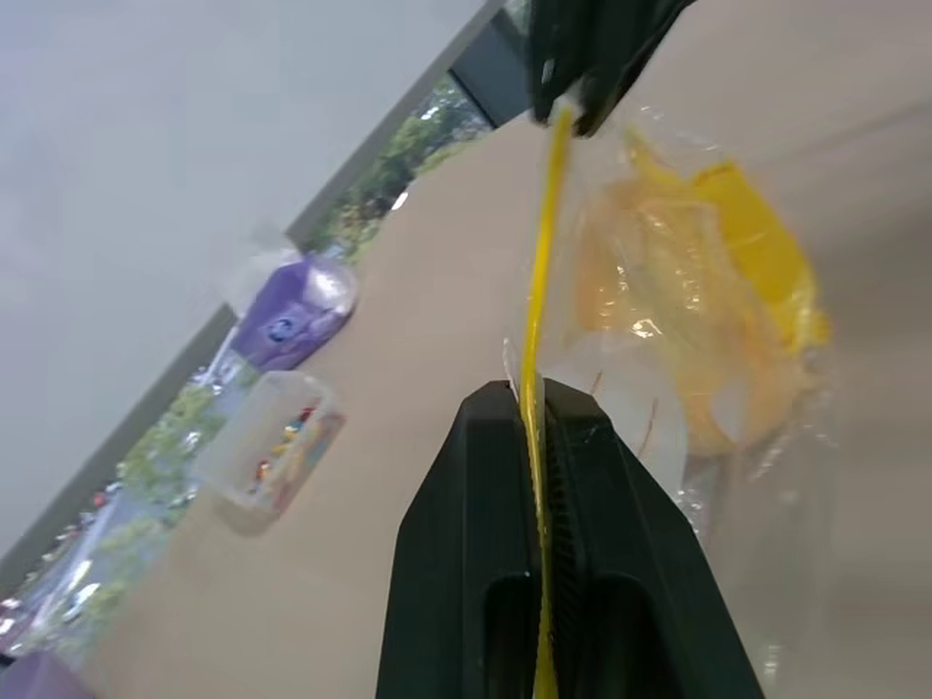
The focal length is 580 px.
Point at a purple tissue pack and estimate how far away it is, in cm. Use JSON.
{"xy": [306, 302], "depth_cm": 57.0}
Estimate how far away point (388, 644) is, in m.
0.06
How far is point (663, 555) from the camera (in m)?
0.06
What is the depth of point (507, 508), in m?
0.06
